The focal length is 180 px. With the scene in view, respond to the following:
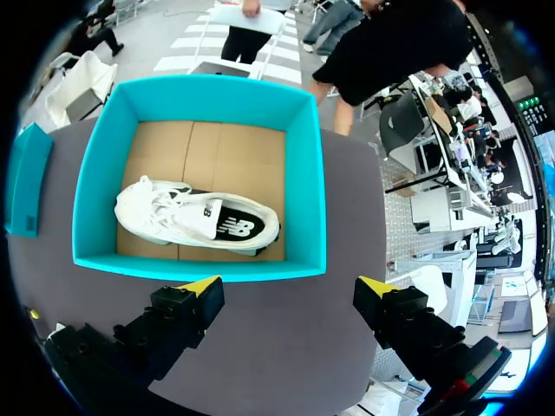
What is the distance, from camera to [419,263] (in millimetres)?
1187

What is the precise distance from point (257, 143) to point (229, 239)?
8.41 inches

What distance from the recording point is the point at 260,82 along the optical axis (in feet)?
0.791

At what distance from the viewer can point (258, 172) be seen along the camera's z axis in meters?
0.362

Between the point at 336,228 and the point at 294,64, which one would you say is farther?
the point at 294,64

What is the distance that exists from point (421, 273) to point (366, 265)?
1.486 feet

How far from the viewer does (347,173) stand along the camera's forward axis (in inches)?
18.25

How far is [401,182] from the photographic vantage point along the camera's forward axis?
154.3cm

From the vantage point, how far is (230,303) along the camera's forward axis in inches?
12.08

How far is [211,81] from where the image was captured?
0.714ft

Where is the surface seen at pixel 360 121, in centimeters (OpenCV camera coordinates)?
(74.9, -98.0, 167.8)

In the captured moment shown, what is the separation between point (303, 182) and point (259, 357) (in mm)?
379

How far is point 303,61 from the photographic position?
1566 mm

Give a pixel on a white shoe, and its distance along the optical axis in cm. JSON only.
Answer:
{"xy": [195, 220], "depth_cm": 21.8}

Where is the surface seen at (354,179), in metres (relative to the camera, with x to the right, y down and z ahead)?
(0.174, -0.091, 0.469)

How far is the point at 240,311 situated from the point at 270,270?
6.17 inches

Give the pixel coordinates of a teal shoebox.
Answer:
(199, 263)

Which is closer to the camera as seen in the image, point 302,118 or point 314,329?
point 302,118
